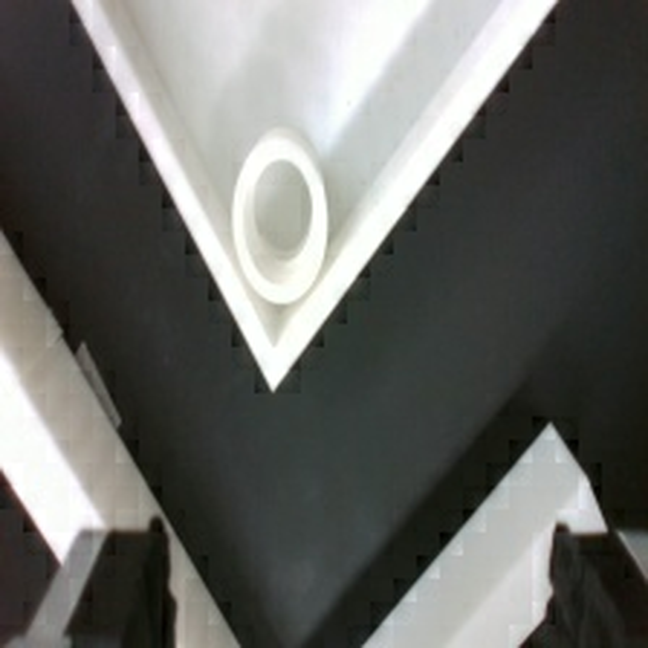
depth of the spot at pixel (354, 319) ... 20.7 centimeters.
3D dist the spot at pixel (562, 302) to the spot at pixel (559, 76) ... 5.6 centimeters.
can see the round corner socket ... Yes.
